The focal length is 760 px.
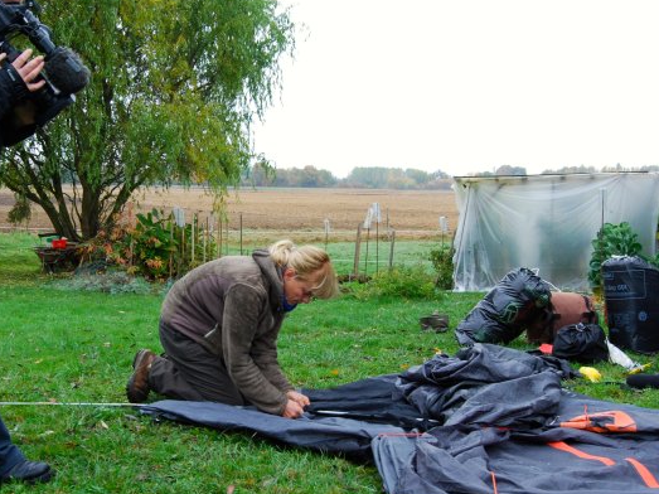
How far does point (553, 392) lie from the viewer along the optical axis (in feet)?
13.9

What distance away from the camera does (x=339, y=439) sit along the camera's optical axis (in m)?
3.81

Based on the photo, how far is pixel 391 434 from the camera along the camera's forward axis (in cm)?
380

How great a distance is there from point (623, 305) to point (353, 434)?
4.41 meters

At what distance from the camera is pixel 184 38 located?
1584 centimetres

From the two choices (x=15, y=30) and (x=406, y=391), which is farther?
(x=406, y=391)

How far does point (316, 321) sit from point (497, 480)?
590cm

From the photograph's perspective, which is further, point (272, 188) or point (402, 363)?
point (272, 188)

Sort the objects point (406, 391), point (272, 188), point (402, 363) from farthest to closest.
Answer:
point (272, 188)
point (402, 363)
point (406, 391)

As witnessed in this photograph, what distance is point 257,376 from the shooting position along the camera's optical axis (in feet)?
13.7

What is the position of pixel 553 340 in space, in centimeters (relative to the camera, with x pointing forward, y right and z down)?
(706, 205, 86)

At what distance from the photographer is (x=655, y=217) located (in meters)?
13.2

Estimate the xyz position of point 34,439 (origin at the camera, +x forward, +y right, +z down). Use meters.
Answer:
(3.90, -1.53, 1.00)

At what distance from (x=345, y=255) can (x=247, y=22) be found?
28.2 feet

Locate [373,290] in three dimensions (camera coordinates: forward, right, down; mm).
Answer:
(11505, 659, 654)

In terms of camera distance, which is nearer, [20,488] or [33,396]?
[20,488]

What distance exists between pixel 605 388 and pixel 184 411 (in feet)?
10.1

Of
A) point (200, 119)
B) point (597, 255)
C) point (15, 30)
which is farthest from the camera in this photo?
point (200, 119)

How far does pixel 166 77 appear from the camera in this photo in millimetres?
15896

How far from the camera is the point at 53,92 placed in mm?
3134

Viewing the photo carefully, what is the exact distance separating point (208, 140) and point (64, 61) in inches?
491

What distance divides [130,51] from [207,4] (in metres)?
1.88

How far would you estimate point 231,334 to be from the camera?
4.12 m
